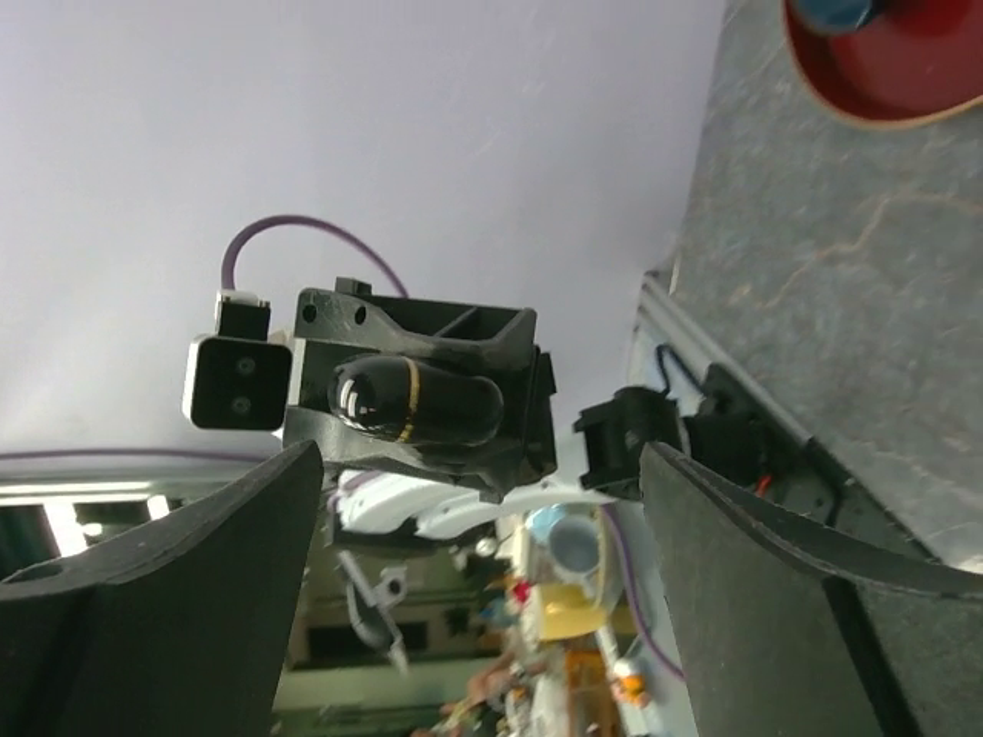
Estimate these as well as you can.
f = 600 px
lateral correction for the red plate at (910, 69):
Right.
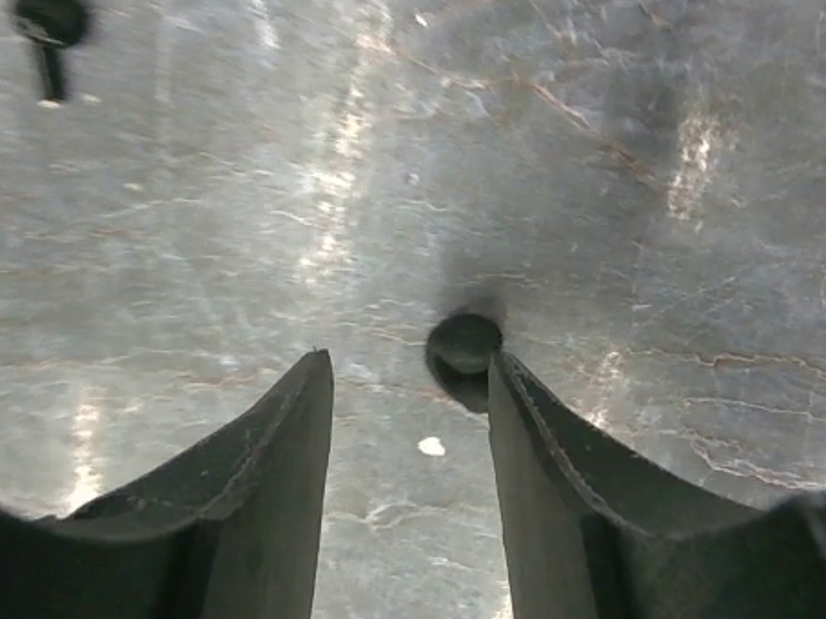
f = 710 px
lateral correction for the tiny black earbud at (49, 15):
Left.
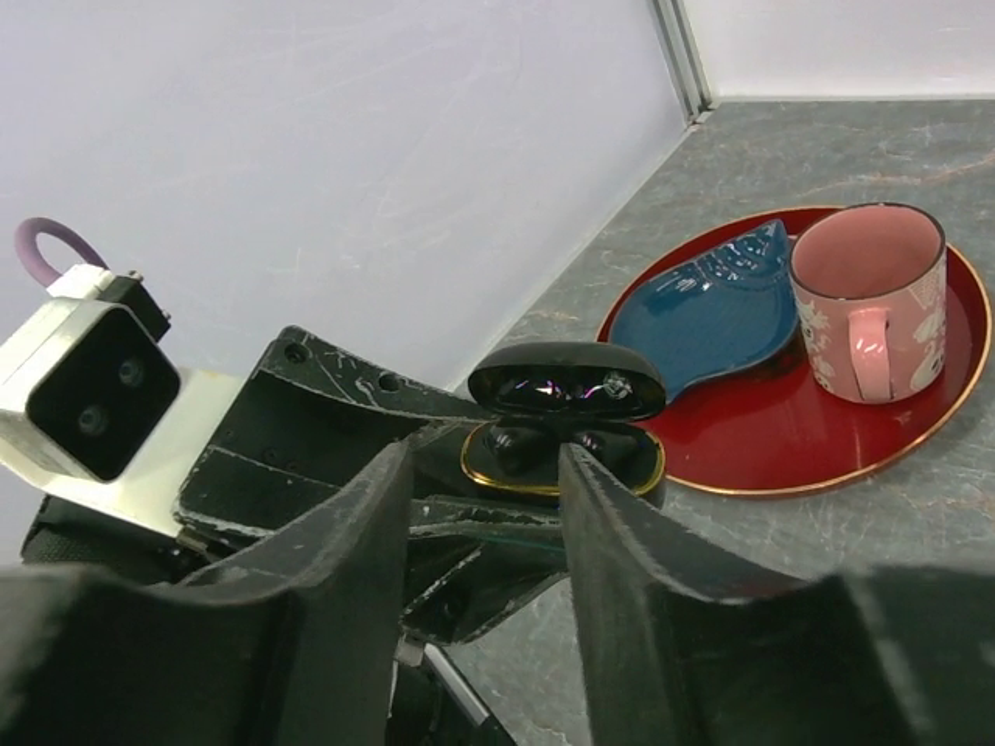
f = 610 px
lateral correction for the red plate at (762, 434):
Right.
